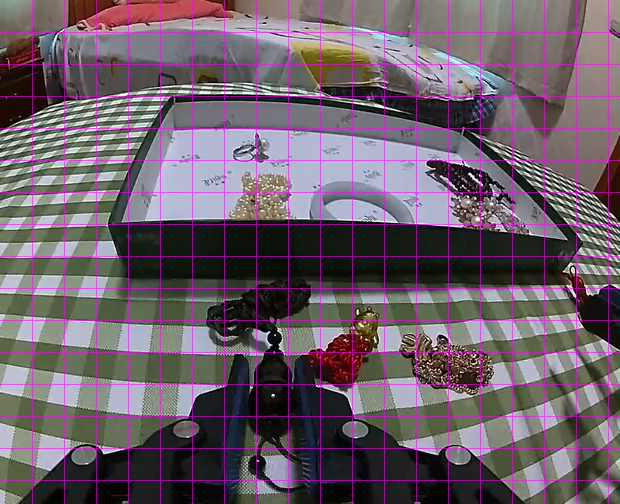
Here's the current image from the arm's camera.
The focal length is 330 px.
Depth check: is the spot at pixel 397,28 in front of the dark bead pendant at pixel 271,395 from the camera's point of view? No.
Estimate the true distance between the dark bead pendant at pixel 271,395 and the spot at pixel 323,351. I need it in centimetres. About 3 centimeters.
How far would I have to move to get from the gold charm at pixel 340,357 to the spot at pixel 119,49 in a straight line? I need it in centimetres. About 120 centimeters.
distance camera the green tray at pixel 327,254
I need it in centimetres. About 16 centimeters.
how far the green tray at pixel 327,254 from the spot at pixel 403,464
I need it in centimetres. About 11 centimeters.
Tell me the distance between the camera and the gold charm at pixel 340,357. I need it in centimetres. About 13 centimeters.
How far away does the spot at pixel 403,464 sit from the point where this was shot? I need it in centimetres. About 6 centimeters.
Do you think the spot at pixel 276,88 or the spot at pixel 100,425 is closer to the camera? The spot at pixel 100,425.
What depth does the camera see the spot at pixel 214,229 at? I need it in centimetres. About 14 centimeters.
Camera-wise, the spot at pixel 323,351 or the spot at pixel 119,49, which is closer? The spot at pixel 323,351.
